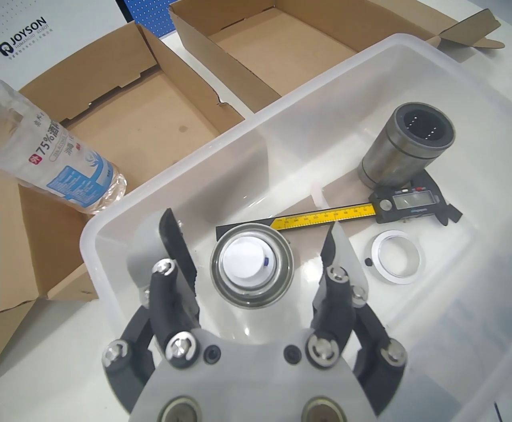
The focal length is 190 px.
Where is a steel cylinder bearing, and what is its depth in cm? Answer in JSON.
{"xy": [405, 150], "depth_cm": 14.8}
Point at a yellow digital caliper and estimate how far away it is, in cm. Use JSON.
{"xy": [339, 213], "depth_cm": 19.0}
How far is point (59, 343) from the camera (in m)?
0.18
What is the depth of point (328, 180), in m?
0.21
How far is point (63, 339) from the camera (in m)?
0.18
